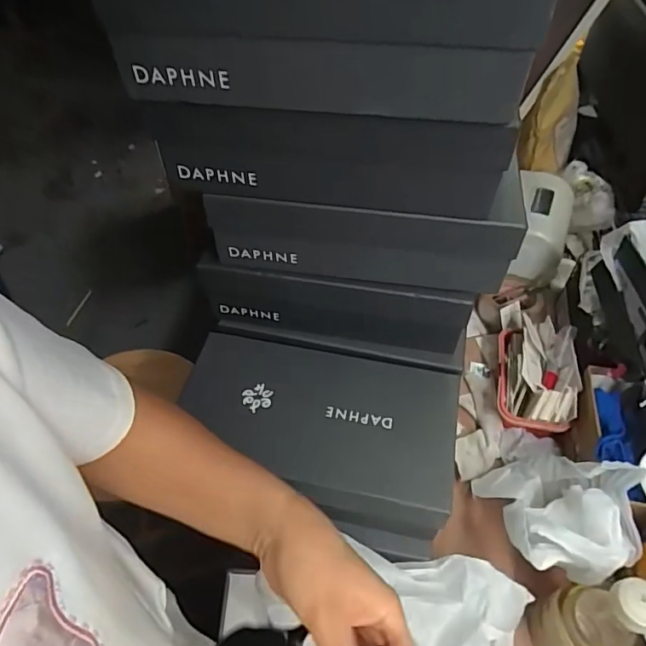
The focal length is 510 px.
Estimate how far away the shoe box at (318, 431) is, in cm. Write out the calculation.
Opposite edges: (180, 404), (453, 454)
Real size ≈ 31.5 cm
Size in pixels = √((453 - 180)² + (454 - 404)²) = 278 px
Depth = focal length × real size / size in pixels = 510 × 31.5 / 278 = 57.8 cm
